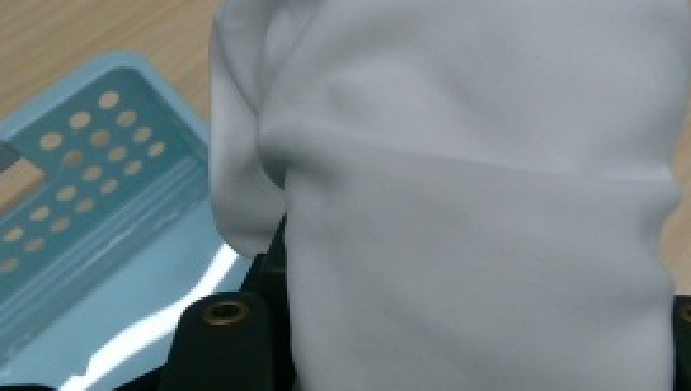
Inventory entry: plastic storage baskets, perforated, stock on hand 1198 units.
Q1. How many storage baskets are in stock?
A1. 1198 units

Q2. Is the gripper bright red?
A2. No, it's black.

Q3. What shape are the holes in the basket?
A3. The holes in the basket are round.

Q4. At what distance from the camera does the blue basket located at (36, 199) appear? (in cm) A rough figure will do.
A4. 27cm

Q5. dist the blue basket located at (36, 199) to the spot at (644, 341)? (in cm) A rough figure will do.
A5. 27cm

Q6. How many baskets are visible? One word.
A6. One

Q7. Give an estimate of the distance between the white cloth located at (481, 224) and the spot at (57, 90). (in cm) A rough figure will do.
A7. 23cm

